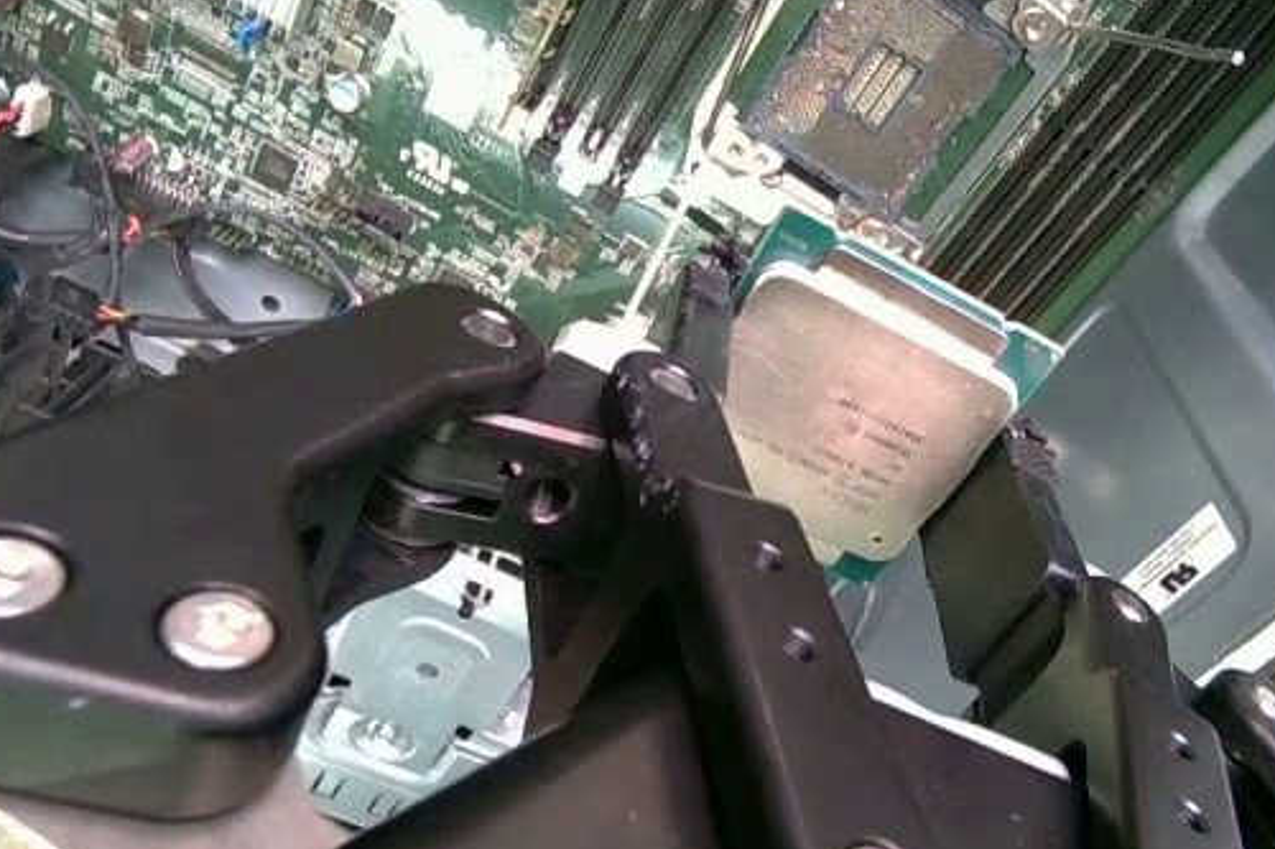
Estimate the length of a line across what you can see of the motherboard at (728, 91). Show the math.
Real span ≈ 32.7 cm
Endpoints: (77, 91), (1273, 91)
Span in pixels = 1273 - 77 = 1196 px
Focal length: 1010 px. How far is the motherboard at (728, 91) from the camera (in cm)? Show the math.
Depth = focal length * real span / span in pixels = 1010 * 32.7 / 1196 = 27.6 cm
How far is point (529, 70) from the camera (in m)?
0.270
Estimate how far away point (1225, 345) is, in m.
0.246
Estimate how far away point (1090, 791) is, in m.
0.093
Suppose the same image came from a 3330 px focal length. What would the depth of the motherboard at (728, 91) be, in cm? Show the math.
Depth = focal length * real span / span in pixels = 3330 * 32.7 / 1196 = 91.0 cm
